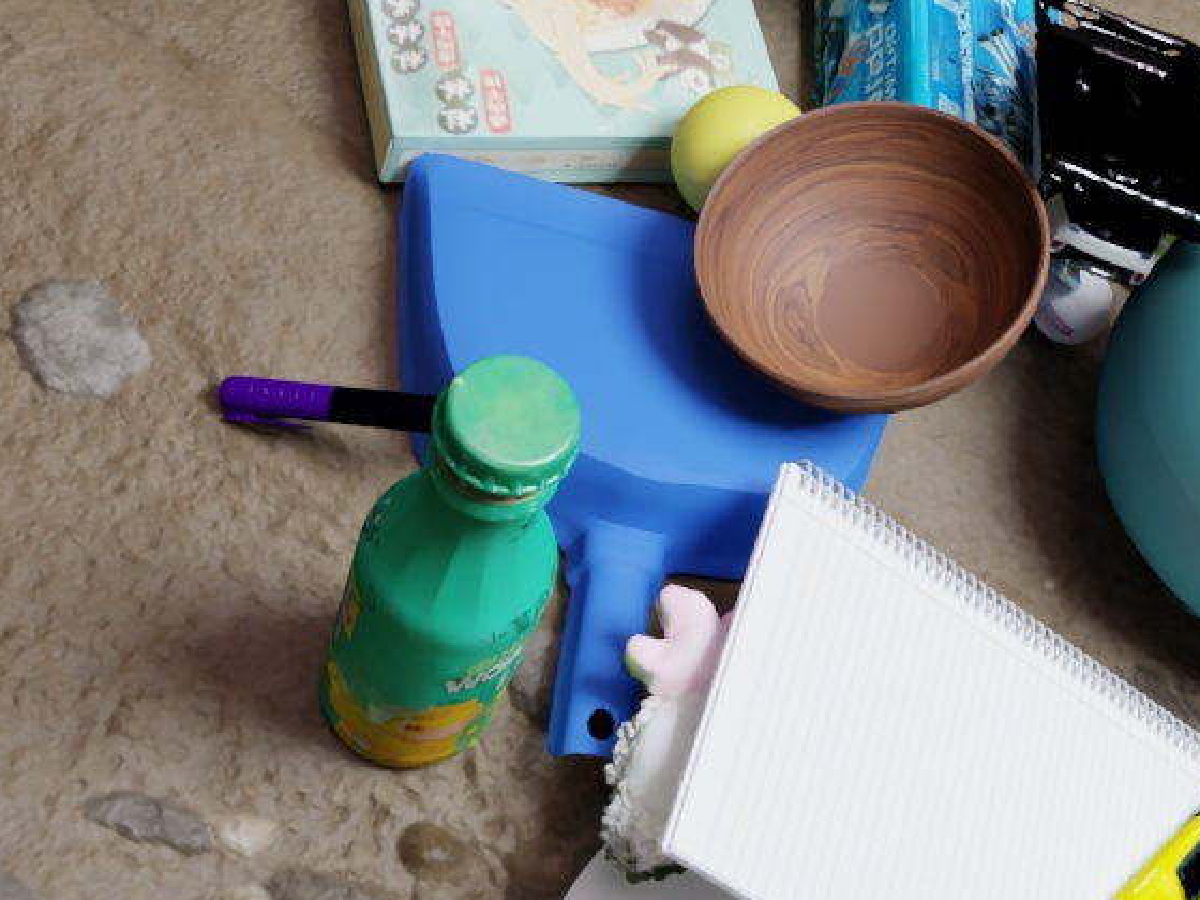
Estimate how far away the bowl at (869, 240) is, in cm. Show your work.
Edge pixels: (691, 253), (1049, 253)
True size: about 15.2 cm
Size in the image = 1049 - 691 = 358 px
Focal length: about 1970 px
Distance = focal length * true size / size in the image = 1970 * 15.2 / 358 = 83.6 cm
